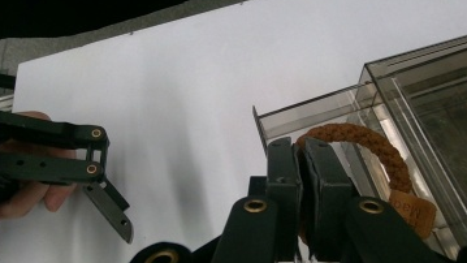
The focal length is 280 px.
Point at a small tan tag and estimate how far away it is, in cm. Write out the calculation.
Position in the image: (416, 208)
Edges: (400, 192), (432, 227)
Size in the image = sqrt((432 - 400)^2 + (227 - 192)^2) = 47 px
Real size: about 1.3 cm
Depth = focal length * real size / size in the image = 280 * 1.3 / 47 = 7.7 cm
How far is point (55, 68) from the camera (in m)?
0.303
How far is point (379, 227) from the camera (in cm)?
6.2
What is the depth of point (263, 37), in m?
0.293
